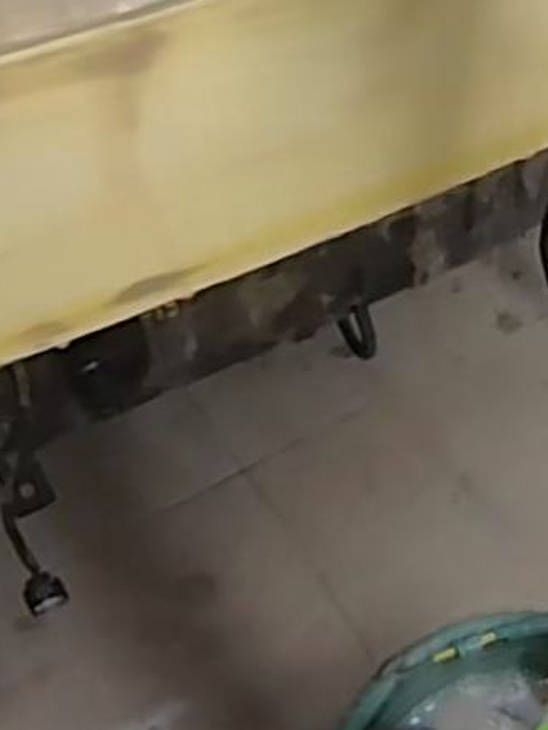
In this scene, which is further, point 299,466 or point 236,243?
point 299,466

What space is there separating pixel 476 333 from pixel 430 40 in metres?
0.884

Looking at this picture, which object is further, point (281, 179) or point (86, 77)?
point (281, 179)

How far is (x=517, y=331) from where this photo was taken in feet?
4.213

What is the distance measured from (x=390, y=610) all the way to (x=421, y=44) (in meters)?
0.719

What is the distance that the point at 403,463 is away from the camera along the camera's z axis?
1.161m

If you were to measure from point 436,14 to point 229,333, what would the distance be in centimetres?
37.4

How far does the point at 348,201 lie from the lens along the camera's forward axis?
48.2 centimetres

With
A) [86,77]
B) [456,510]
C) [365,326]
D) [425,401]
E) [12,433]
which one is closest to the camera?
[86,77]

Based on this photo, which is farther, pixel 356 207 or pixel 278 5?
pixel 356 207

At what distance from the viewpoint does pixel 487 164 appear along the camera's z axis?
1.626 ft

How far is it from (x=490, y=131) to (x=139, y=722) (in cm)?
72.9

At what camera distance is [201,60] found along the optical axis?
1.259 ft

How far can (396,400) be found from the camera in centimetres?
122.6

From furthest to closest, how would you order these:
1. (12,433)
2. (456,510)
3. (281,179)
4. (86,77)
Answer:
1. (456,510)
2. (12,433)
3. (281,179)
4. (86,77)

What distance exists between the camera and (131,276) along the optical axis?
435mm

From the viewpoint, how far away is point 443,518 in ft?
3.601

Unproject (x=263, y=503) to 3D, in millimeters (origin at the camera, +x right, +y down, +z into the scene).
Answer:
(-12, 154, 1161)

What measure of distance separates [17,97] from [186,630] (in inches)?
31.28

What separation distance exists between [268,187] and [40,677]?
0.769 metres

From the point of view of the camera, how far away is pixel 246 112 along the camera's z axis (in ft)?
1.349

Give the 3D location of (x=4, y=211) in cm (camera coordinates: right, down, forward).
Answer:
(-9.7, -5.5, 38.6)

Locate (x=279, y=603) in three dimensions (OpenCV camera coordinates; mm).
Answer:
(6, 245, 1064)
